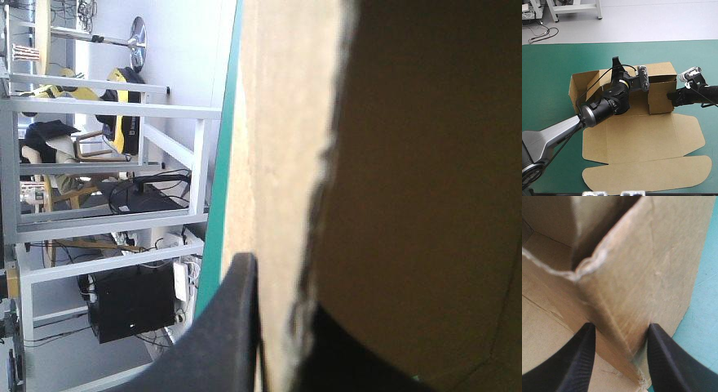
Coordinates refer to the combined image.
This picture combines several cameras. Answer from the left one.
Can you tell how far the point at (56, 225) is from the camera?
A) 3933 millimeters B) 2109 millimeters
B)
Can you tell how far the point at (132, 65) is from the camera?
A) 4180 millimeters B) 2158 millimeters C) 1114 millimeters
A)
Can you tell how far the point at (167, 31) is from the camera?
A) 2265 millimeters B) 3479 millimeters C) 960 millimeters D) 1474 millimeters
B)
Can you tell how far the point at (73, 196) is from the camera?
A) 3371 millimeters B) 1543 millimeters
A)
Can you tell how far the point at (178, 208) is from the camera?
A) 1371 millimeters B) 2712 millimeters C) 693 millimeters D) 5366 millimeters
B)
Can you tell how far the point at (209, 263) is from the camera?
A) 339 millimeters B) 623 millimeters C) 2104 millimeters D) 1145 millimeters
B)
